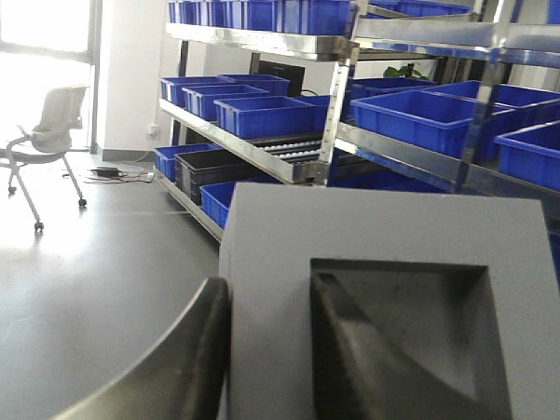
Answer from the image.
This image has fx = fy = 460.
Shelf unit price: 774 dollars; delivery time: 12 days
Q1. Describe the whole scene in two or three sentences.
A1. A bright indoor room with a smooth grey floor has metal shelving filled mostly with blue plastic bins. A light-coloured chair on casters stands to the left near a bright window. In the foreground, dark blurry gripper fingers are at a grey box-like object with a rectangular recess or opening.

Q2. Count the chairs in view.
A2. One chair

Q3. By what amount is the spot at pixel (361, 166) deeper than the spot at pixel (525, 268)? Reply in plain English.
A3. How much farther the spot at pixel (361, 166) is than the spot at pixel (525, 268) from the camera: 2.03 meters.

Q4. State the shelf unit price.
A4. 774 dollars

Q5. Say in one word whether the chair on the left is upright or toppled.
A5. Upright

